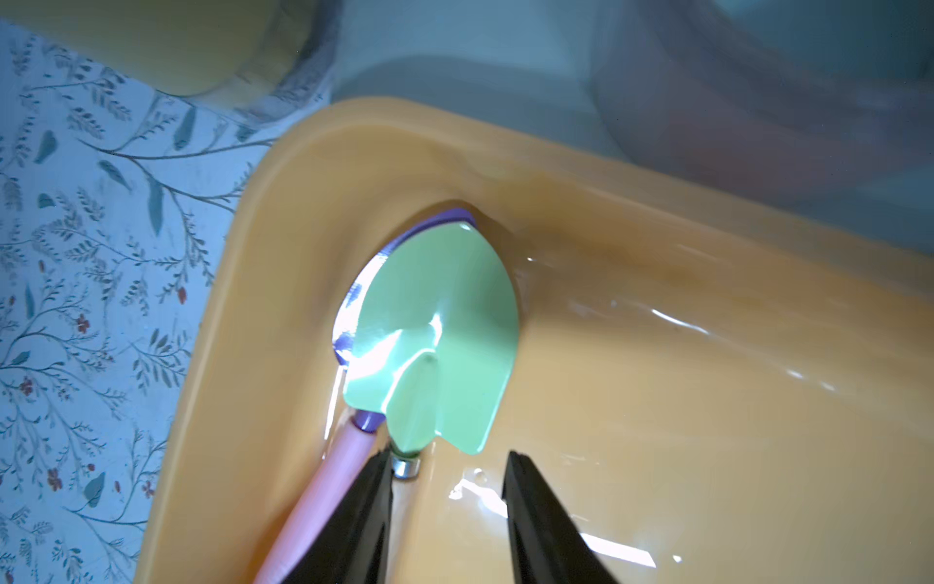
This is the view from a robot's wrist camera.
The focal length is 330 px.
**In your own frame, how far and which ways do you need to move to touch the pink handle near (x=329, y=484)? (in inches)**
2.4 in left, then 2.5 in down, then 1.5 in forward

**Question for the scene: gripper goes 4 in ahead in its facing direction — is the green-bladed shovel near (x=445, y=328) still beyond it? Answer yes or no.**
no

**how much to move the arm left or right and up or down so it lines up with the green-bladed shovel near (x=445, y=328)
(in inches)**
0.2 in left, then 0.3 in up

